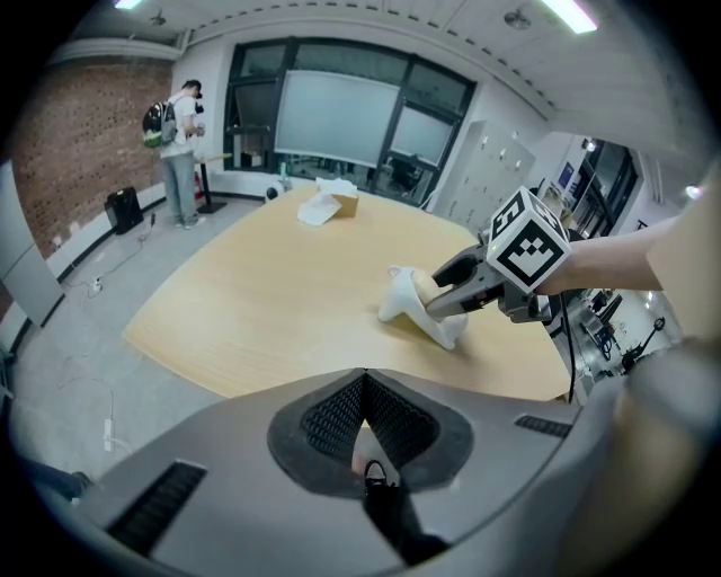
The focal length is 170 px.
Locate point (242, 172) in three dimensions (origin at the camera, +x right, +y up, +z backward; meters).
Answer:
(-1.192, 1.195, -1.303)

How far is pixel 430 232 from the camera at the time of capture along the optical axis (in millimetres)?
469

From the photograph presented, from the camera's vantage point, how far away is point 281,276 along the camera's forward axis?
215mm

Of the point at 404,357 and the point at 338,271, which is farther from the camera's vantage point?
the point at 338,271

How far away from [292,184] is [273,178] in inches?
8.17

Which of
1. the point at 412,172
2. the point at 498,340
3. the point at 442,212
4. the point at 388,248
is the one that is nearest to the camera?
the point at 498,340

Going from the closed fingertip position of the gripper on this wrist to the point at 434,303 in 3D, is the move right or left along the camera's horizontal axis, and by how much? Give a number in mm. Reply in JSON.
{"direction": "right", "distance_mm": 68}

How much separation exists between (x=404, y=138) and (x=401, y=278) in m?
1.78

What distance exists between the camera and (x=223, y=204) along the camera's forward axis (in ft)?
4.08

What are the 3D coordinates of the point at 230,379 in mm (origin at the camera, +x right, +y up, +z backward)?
(-115, -80, -118)

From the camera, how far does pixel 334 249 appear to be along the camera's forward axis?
28.8cm

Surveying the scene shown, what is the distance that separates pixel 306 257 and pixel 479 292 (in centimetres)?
23.3

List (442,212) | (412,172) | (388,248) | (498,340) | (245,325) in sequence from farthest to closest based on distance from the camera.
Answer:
(412,172) → (442,212) → (388,248) → (498,340) → (245,325)

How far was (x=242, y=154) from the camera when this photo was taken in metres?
1.32

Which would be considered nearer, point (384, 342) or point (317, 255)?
point (384, 342)

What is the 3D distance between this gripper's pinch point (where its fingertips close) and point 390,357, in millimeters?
71

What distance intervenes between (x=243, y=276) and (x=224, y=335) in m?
0.09

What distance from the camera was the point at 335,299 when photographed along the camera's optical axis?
0.21 m

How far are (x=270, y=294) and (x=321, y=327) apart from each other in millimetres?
76

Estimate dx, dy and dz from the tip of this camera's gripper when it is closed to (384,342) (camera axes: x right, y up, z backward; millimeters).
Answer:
(21, -6, -76)

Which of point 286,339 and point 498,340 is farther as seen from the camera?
point 498,340

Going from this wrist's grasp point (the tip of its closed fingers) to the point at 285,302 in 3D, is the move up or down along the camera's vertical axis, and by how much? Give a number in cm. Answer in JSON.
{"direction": "up", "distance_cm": 3.8}

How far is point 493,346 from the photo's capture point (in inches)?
8.27

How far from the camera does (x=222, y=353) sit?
12.9cm

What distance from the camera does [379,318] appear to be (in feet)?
0.67

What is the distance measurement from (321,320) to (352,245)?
0.578 feet

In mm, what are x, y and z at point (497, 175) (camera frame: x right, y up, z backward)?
(1073, 895, -938)
